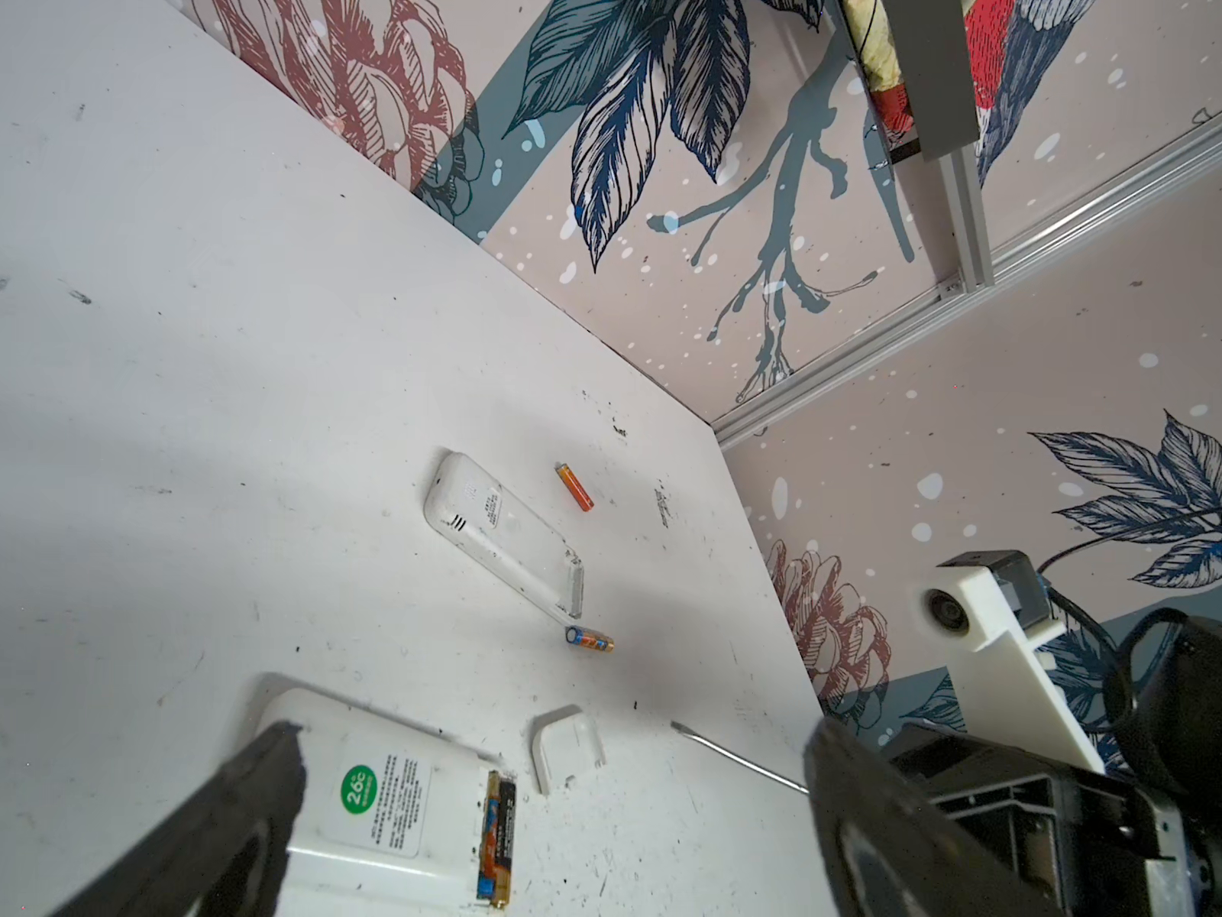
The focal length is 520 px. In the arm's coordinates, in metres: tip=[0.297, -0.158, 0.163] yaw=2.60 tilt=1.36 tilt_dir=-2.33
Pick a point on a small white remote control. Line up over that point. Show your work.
Small white remote control: pixel (376, 801)
Going straight down, the gripper lands at: (202, 868)
Offset right in the image ≈ 0.047 m
Offset up in the image ≈ 0.023 m
Image right, in the arm's axes = (cos(yaw), sin(yaw)) = (cos(2.60), sin(2.60)) = (-0.857, 0.516)
Image up, in the arm's axes = (-sin(yaw), cos(yaw)) = (-0.516, -0.857)
Move = offset right * image right + offset up * image up = 0.047 * (-0.857, 0.516) + 0.023 * (-0.516, -0.857) = (-0.052, 0.005) m
Goal = tip + move = (0.297, -0.158) + (-0.052, 0.005) = (0.245, -0.153) m
Distance to move = sqrt((-0.052)^2 + 0.005^2) = 0.052 m
Already lined up (within 0.02 m)? 0.052 >= 0.02, so no
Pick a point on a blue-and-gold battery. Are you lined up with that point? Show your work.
Blue-and-gold battery: pixel (589, 639)
Going straight down, the gripper lands at: (202, 868)
Offset right in the image ≈ 0.188 m
Offset up in the image ≈ 0.137 m
Image right, in the arm's axes = (cos(yaw), sin(yaw)) = (cos(2.60), sin(2.60)) = (-0.857, 0.516)
Image up, in the arm's axes = (-sin(yaw), cos(yaw)) = (-0.516, -0.857)
Move = offset right * image right + offset up * image up = 0.188 * (-0.857, 0.516) + 0.137 * (-0.516, -0.857) = (-0.232, -0.020) m
Goal = tip + move = (0.297, -0.158) + (-0.232, -0.020) = (0.065, -0.178) m
Distance to move = sqrt((-0.232)^2 + (-0.020)^2) = 0.233 m
Lined up (within 0.02 m)? 0.233 >= 0.02, so no
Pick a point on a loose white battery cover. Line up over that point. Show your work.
Loose white battery cover: pixel (566, 746)
Going straight down, the gripper lands at: (202, 868)
Offset right in the image ≈ 0.173 m
Offset up in the image ≈ 0.071 m
Image right, in the arm's axes = (cos(yaw), sin(yaw)) = (cos(2.60), sin(2.60)) = (-0.857, 0.516)
Image up, in the arm's axes = (-sin(yaw), cos(yaw)) = (-0.516, -0.857)
Move = offset right * image right + offset up * image up = 0.173 * (-0.857, 0.516) + 0.071 * (-0.516, -0.857) = (-0.185, 0.028) m
Goal = tip + move = (0.297, -0.158) + (-0.185, 0.028) = (0.112, -0.130) m
Distance to move = sqrt((-0.185)^2 + 0.028^2) = 0.187 m
Already lined up (within 0.02 m)? 0.187 >= 0.02, so no
